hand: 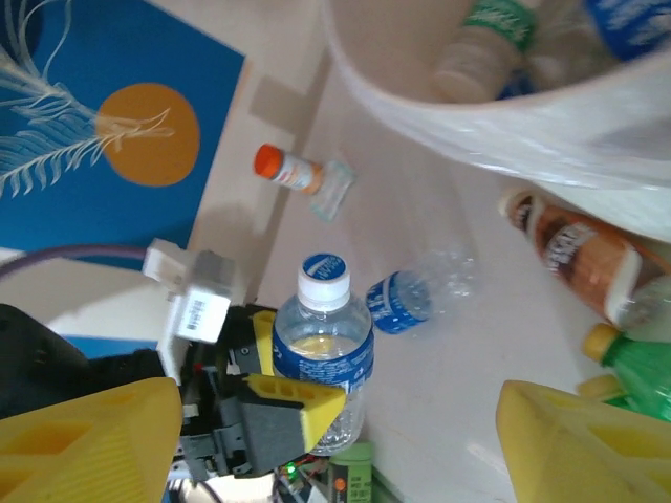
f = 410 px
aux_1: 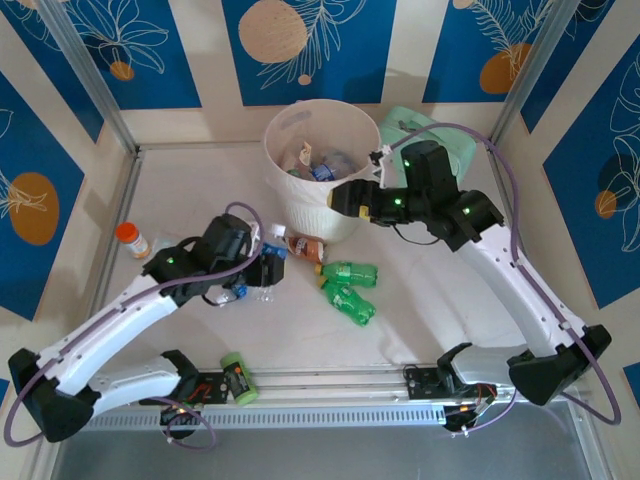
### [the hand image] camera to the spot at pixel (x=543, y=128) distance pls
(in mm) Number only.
120

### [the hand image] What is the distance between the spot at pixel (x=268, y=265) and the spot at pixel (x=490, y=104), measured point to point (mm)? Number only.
662

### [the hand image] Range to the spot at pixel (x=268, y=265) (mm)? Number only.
761

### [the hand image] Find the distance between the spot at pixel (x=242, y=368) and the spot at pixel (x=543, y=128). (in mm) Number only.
261

